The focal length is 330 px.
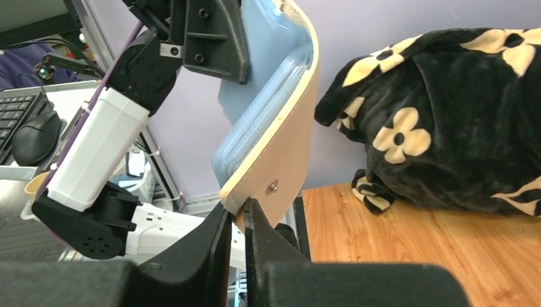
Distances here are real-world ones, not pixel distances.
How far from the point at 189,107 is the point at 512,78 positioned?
0.571 meters

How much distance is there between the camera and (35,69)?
1171 millimetres

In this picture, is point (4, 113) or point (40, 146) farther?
point (4, 113)

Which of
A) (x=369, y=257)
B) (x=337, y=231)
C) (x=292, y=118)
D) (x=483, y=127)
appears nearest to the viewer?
(x=292, y=118)

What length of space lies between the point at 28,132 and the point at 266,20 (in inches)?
18.37

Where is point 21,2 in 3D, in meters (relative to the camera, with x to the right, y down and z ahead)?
(-0.391, -0.237, 0.503)

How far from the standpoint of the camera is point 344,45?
0.658 m

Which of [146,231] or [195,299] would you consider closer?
[195,299]

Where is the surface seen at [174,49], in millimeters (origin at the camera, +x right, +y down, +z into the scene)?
(-71, -76, 242)

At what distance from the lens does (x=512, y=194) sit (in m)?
0.543

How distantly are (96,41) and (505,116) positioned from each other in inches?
27.19

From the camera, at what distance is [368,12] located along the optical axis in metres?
0.626

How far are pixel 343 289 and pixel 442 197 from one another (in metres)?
0.648

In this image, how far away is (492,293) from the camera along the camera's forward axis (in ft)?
1.706

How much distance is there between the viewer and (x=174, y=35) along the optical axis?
0.241 metres

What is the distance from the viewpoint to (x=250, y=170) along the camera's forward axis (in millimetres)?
123

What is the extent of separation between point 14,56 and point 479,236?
4.962 feet

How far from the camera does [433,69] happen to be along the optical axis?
542mm

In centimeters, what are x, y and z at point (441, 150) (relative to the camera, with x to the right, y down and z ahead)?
(27.1, -0.5, 53.9)

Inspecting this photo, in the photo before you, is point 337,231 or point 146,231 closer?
point 146,231

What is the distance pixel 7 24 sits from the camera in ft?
1.817

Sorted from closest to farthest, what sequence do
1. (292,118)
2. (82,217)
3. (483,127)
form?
(292,118)
(82,217)
(483,127)

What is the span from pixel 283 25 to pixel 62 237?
415 mm
